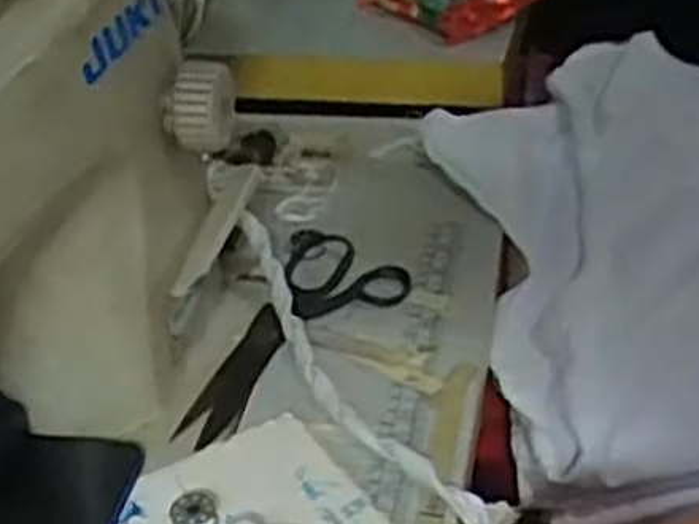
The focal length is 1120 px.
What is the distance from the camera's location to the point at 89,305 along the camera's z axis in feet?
1.631

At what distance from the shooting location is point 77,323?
501 millimetres

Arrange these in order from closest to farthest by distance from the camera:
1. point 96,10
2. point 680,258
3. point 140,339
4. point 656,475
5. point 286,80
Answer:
point 96,10
point 140,339
point 656,475
point 680,258
point 286,80

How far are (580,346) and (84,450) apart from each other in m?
0.289

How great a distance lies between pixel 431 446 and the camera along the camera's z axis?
0.527 m

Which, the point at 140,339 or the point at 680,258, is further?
the point at 680,258

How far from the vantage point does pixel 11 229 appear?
39.8 centimetres

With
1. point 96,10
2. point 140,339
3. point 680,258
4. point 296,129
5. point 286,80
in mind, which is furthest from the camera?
point 286,80

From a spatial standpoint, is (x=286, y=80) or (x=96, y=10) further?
(x=286, y=80)

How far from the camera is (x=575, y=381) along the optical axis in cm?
63.3

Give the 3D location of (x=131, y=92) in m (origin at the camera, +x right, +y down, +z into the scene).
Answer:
(-0.098, -0.075, 0.501)

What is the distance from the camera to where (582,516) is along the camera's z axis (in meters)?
0.609

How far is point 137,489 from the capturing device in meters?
0.510

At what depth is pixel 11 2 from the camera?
17.16 inches

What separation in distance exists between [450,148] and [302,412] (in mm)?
284

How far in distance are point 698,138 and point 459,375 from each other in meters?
0.351

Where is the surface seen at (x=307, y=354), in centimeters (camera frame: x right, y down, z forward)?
(-2.2, 4.9, 58.2)

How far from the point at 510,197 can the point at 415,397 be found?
21.4cm

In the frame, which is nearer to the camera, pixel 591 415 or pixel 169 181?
pixel 169 181

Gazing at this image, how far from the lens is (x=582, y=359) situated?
0.643 meters

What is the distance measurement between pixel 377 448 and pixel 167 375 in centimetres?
11.5

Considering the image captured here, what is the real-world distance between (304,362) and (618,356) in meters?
0.190

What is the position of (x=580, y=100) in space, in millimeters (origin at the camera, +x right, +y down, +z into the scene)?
(167, -117, 835)
